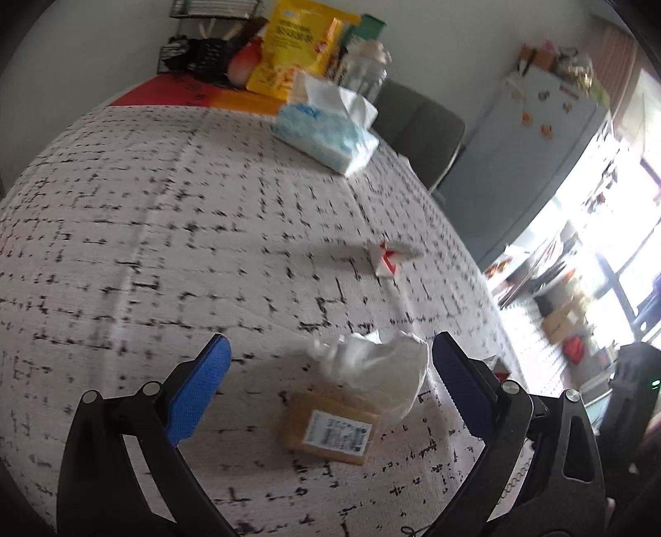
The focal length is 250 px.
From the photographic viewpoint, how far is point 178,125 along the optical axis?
0.287m

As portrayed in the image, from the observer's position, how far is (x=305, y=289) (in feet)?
0.641

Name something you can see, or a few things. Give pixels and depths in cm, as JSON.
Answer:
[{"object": "crumpled tissue", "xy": [380, 368], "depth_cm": 12.5}]

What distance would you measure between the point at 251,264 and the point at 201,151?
185 millimetres

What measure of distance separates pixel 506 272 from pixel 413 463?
1.414 metres

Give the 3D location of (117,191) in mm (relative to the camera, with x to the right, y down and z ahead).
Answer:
(-208, -72, 176)

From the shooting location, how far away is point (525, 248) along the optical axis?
1036 mm

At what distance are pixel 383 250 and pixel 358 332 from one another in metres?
0.083

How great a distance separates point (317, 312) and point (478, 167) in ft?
4.086

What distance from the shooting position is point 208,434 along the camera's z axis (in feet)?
0.342

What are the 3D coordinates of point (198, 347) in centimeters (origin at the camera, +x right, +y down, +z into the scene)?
(-8.0, 5.0, 13.5)

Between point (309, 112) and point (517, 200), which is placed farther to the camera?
point (517, 200)

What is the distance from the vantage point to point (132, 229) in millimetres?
162

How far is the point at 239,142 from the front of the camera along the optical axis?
1.006 ft

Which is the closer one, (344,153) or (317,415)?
(317,415)

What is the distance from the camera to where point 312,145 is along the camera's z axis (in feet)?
1.077

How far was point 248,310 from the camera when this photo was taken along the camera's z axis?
165 mm

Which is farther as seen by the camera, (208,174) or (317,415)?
(208,174)
